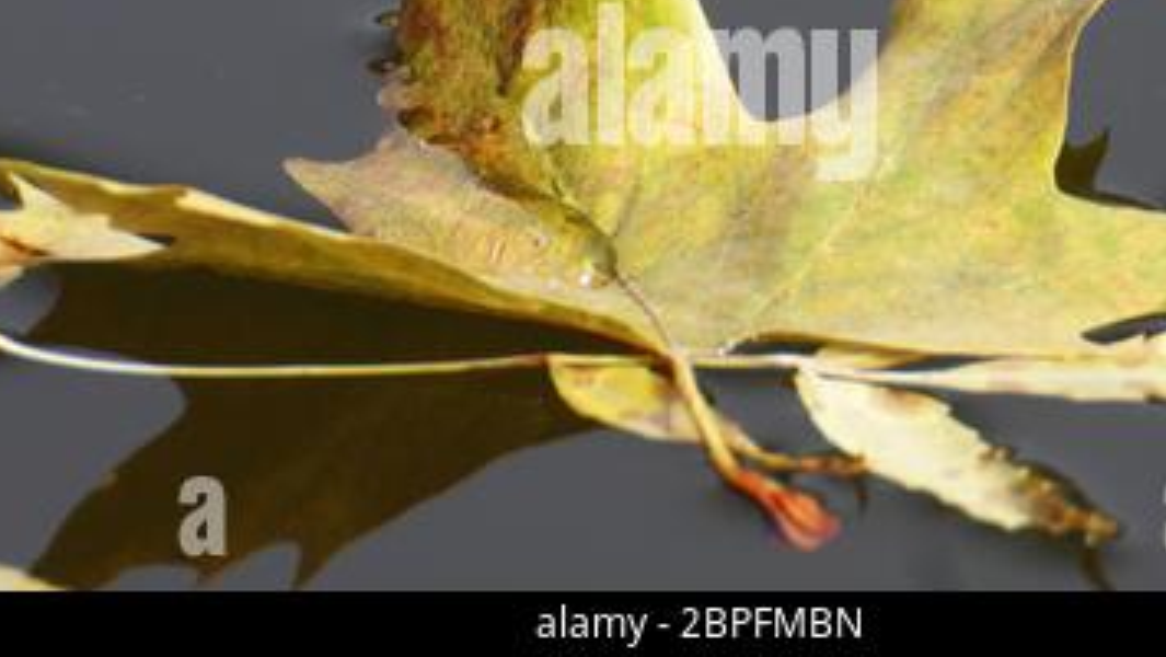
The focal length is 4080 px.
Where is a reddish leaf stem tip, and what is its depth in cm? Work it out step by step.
Pixel: (789, 510)
Endpoints: (734, 474), (829, 540)
Size in pixels = sqrt((829 - 734)^2 + (540 - 474)^2) = 116 px
Actual size: about 1.6 cm
Distance from the camera = focal length * actual size / size in pixels = 4080 * 1.6 / 116 = 56.3 cm
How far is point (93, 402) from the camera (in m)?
0.594
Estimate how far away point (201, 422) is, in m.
0.589
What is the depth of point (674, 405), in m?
0.579
